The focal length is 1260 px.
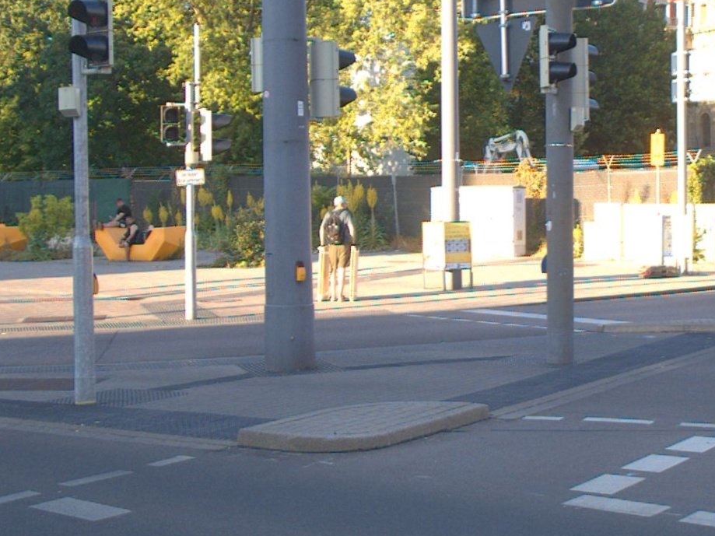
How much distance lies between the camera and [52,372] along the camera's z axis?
1349 cm

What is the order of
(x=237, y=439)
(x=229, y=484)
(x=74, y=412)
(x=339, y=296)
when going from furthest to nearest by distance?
(x=339, y=296) → (x=74, y=412) → (x=237, y=439) → (x=229, y=484)

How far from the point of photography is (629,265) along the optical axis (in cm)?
3016

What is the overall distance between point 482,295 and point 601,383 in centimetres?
1216

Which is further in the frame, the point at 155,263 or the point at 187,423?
the point at 155,263

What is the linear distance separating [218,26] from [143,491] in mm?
51337

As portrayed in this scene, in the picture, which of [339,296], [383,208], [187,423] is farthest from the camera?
[383,208]

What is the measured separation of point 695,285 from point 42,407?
16.0m

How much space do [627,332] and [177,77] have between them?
43679 mm

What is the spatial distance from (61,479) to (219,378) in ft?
16.1

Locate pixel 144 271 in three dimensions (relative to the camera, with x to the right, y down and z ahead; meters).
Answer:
(-5.66, 0.08, 34.13)

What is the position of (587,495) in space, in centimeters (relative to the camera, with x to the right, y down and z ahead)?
(122, 115, 665)

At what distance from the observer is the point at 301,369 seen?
1257 centimetres

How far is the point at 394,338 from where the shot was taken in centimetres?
1586

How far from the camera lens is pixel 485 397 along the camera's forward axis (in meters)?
10.3

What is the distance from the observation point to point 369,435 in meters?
8.22

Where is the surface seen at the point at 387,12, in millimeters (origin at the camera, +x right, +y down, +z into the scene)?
(1216, -10109, 51817)

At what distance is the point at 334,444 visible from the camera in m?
8.02

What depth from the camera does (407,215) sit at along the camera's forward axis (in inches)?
1537

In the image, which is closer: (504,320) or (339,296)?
(504,320)

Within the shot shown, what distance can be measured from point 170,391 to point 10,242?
31297 mm

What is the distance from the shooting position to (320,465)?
305 inches
